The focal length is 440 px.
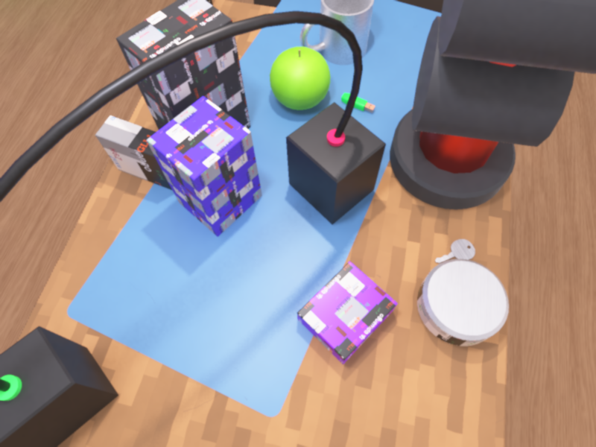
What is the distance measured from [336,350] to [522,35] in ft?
1.00

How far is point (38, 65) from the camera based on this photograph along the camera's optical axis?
5.319 feet

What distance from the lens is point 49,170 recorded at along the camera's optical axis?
1413 millimetres

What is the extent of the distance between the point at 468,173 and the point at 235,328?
0.31 meters

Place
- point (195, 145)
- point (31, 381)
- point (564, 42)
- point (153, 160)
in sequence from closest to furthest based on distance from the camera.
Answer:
point (564, 42) < point (31, 381) < point (195, 145) < point (153, 160)

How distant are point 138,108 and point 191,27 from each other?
21.0cm

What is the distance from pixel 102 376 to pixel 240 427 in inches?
5.66

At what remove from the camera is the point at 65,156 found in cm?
143.8

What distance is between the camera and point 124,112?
4.975ft

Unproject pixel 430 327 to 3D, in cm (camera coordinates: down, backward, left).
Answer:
(10.6, -45.4, -13.5)

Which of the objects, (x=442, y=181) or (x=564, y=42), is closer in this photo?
(x=564, y=42)

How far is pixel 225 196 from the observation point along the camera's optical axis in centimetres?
47.1

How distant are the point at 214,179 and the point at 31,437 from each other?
269 millimetres

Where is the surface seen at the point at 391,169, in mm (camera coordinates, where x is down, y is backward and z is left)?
(-68, -556, -117)

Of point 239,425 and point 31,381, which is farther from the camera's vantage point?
point 239,425

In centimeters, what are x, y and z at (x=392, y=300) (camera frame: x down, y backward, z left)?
(7.8, -45.1, -9.6)

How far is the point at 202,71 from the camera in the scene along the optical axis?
456mm

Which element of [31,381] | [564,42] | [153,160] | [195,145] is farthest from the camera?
[153,160]

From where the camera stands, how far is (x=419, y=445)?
41.7cm

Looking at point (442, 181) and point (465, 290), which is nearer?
point (465, 290)

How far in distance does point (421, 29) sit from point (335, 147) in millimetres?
335

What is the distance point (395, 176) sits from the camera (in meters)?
0.54

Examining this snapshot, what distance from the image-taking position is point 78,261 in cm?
50.8
